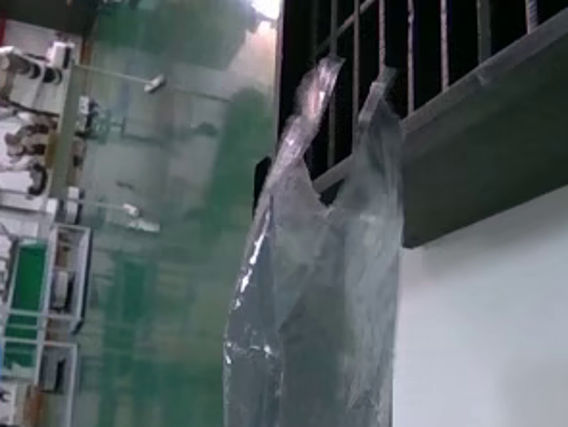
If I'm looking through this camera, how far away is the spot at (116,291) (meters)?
The spot at (116,291) sits about 5.876m away.

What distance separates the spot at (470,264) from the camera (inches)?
Maybe 25.4in.

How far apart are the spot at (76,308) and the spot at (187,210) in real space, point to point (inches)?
approx 106.5in

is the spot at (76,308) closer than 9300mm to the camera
Yes.

